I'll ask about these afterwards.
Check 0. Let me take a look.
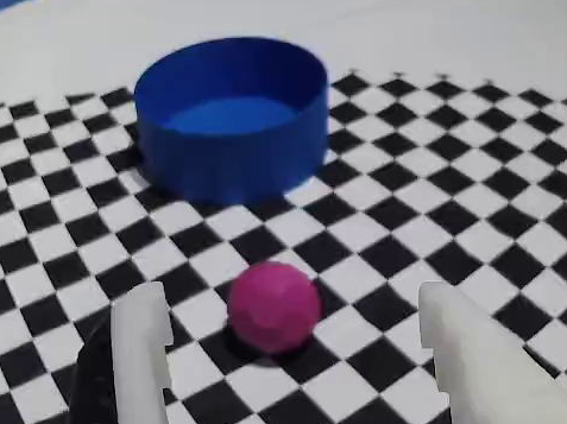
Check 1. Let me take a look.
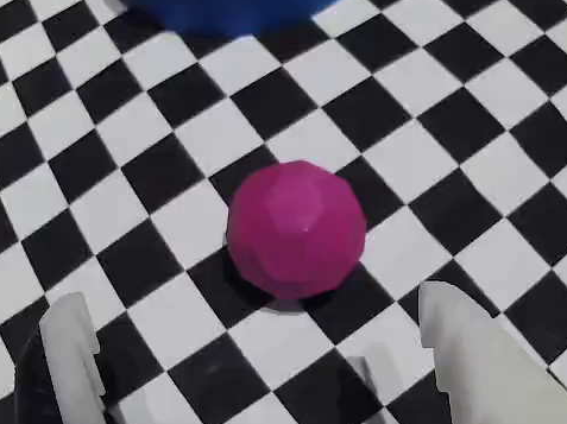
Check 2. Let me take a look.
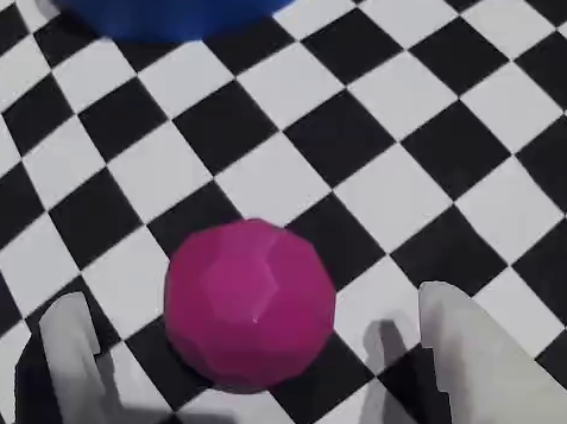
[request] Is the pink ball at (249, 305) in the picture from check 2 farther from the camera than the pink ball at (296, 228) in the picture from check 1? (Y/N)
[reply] N
